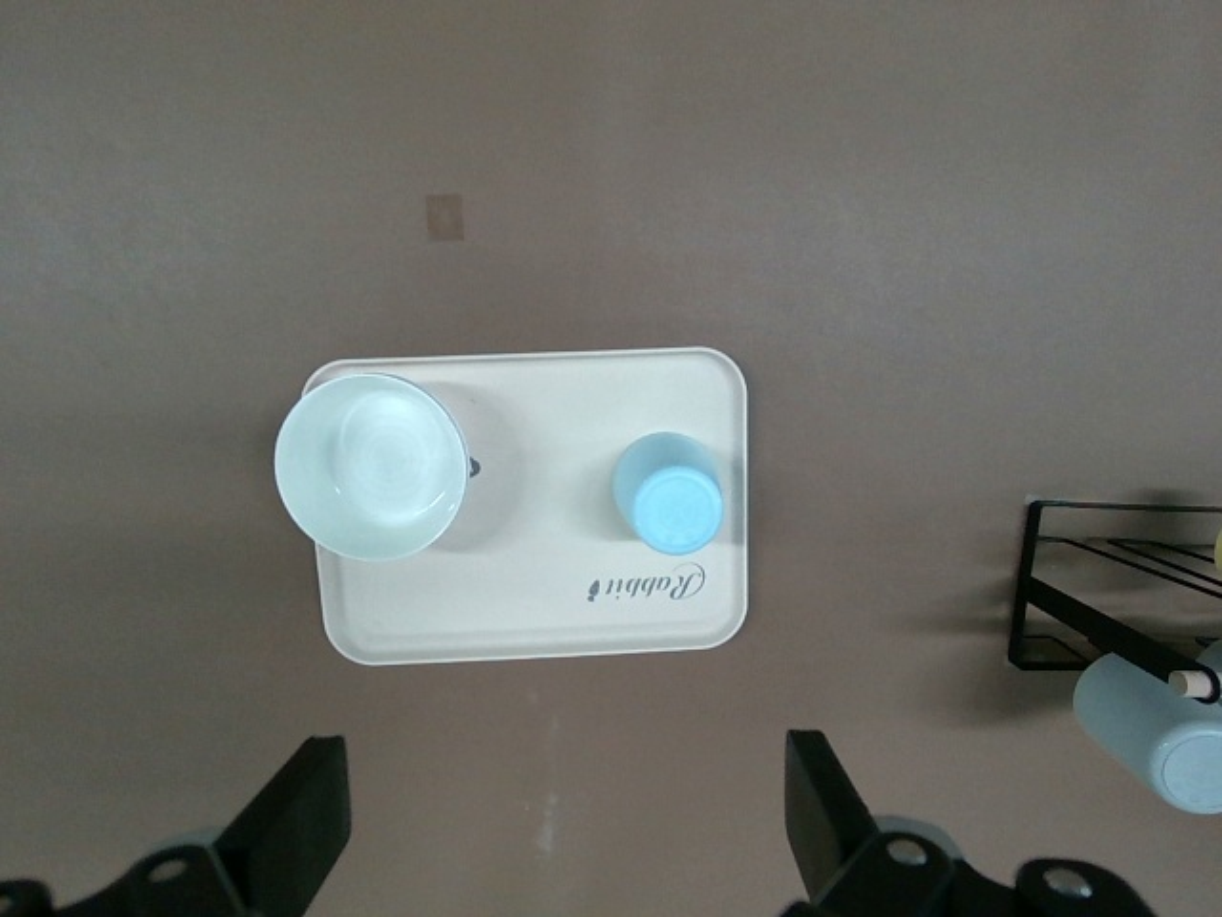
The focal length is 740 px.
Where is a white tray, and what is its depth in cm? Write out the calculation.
Location: (537, 572)
Endpoints: (524, 356), (535, 655)
Size in pixels = √((535 − 524)² + (655 − 356)²) = 299 px
True size ≈ 21.8 cm
Depth = focal length × true size / size in pixels = 740 × 21.8 / 299 = 54.0 cm
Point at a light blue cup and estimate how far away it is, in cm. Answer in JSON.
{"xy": [663, 482], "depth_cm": 44.1}
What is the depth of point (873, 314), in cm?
51.5
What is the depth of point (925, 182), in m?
0.501
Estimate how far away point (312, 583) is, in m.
0.531
